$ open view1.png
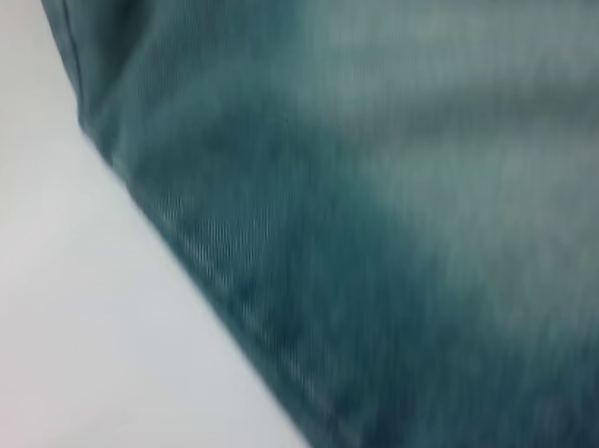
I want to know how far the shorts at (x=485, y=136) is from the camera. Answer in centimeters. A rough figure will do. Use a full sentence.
The depth of the shorts at (x=485, y=136) is 26 centimeters.
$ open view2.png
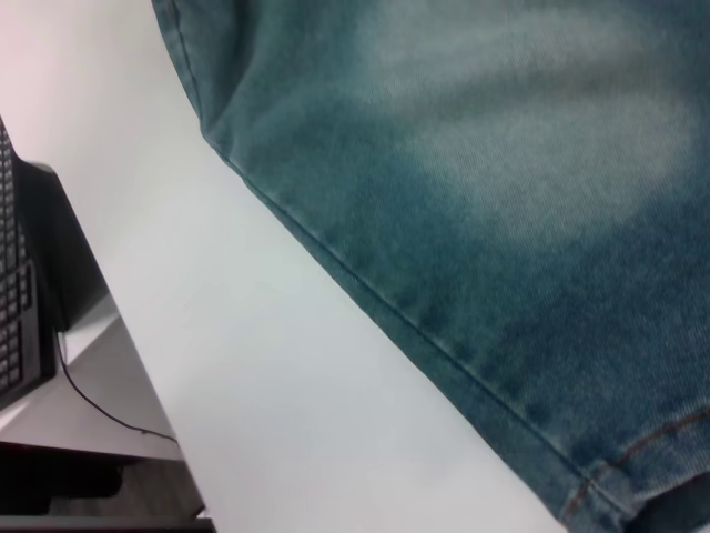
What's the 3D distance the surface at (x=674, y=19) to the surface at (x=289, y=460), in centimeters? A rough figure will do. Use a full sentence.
The distance from the surface at (x=674, y=19) to the surface at (x=289, y=460) is 23 centimeters.
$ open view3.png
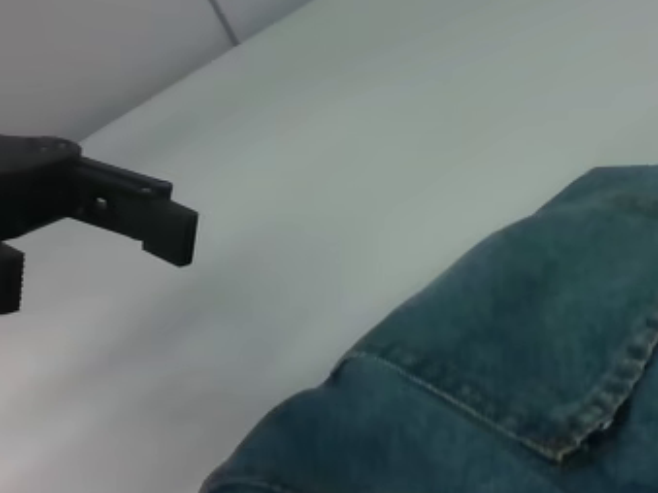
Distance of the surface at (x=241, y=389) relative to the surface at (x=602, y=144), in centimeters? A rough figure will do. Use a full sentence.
A string stretched from the surface at (x=602, y=144) to the surface at (x=241, y=389) would measure 19 centimeters.
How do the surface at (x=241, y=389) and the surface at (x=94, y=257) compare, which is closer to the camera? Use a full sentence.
From the camera's viewpoint, the closer of the surface at (x=241, y=389) and the surface at (x=94, y=257) is the surface at (x=241, y=389).
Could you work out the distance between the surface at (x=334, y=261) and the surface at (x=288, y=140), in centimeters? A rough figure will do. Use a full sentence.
The straight-line distance between the surface at (x=334, y=261) and the surface at (x=288, y=140) is 17 centimeters.
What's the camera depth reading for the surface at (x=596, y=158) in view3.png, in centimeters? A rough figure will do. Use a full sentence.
The surface at (x=596, y=158) in view3.png appears at a camera distance of 52 centimeters.
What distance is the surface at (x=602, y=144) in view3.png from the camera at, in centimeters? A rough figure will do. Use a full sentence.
The depth of the surface at (x=602, y=144) in view3.png is 53 centimeters.
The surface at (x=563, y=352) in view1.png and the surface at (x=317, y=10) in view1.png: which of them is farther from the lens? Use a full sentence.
Out of the surface at (x=563, y=352) in view1.png and the surface at (x=317, y=10) in view1.png, the one further from the camera is the surface at (x=317, y=10) in view1.png.
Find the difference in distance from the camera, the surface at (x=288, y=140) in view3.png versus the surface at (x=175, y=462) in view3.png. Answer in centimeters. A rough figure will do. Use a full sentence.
Along the depth axis, the surface at (x=288, y=140) in view3.png lies beyond the surface at (x=175, y=462) in view3.png by 22 centimeters.
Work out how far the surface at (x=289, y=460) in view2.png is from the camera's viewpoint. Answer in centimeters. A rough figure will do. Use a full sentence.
The photo places the surface at (x=289, y=460) in view2.png at a depth of 28 centimeters.
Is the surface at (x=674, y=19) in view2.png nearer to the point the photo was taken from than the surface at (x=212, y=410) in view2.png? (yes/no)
yes
